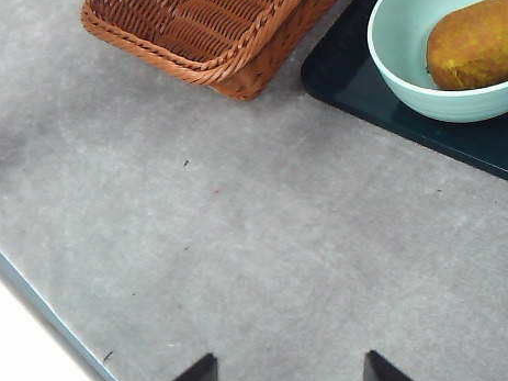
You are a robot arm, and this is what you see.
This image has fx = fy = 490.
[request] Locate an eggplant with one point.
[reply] Not in this picture.
